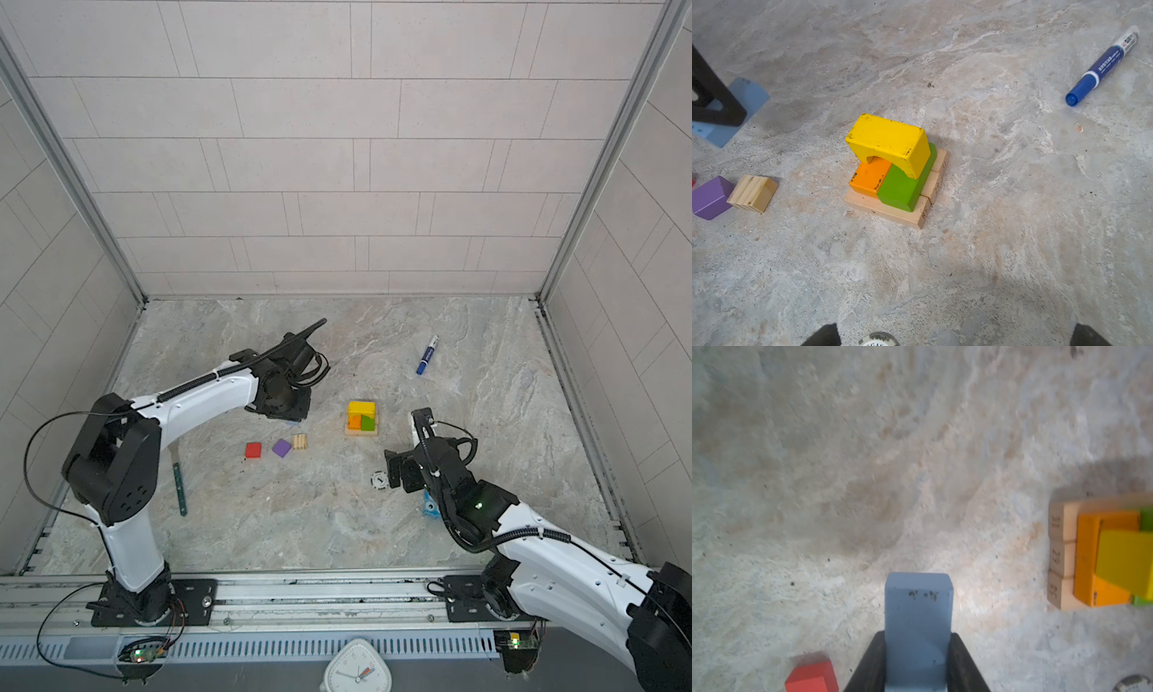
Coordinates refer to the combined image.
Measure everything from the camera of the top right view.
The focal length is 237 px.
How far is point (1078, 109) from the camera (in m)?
0.255
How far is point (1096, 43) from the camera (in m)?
0.298
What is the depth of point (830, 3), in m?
0.403
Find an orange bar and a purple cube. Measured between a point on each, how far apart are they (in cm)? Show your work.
Orange bar: pixel (869, 175), depth ≈ 20.6 cm
Purple cube: pixel (709, 197), depth ≈ 22.9 cm
Offset across the image ≈ 16.3 cm
Depth offset = 22.9 - 20.6 = 2.3 cm
Distance = √(offset across the image² + depth offset²) = √(16.3² + 2.3²) = 16.5 cm
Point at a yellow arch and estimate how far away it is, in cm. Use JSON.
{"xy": [889, 140], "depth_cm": 18.2}
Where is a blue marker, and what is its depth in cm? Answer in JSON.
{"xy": [1102, 67], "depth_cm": 25.2}
